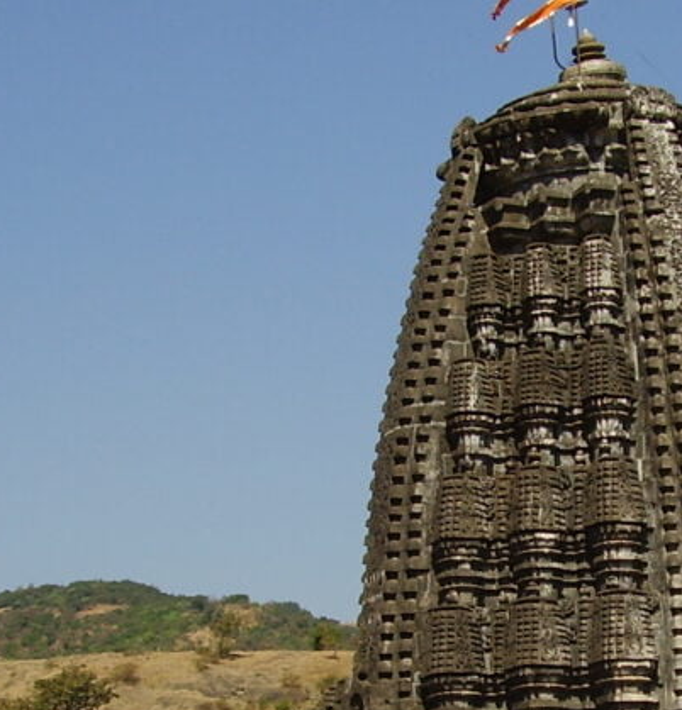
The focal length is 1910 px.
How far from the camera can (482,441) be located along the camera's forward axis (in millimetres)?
20743

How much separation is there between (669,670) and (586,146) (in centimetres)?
638

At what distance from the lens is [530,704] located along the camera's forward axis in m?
18.9

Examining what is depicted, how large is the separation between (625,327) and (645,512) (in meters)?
2.27

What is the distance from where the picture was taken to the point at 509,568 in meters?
20.0

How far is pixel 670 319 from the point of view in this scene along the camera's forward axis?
20.3m

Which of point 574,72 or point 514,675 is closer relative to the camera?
point 514,675

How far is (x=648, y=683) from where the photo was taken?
18.6 metres

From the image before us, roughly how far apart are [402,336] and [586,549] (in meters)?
3.67

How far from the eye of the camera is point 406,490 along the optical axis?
20739 mm

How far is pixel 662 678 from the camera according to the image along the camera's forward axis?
61.4 feet

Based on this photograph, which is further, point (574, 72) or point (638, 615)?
point (574, 72)

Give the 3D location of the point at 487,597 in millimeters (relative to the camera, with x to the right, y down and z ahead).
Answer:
(1545, 2560, 20010)

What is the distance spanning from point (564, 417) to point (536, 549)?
1642 millimetres

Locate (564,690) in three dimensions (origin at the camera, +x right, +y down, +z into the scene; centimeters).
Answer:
(225, 339, 1901)

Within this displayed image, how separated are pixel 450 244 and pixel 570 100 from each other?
215 cm

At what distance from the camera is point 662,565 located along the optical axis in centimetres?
1916

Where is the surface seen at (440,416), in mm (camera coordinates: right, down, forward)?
(1093, 671, 21019)

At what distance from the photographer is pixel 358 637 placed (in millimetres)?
20695

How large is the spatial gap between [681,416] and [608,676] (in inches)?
114
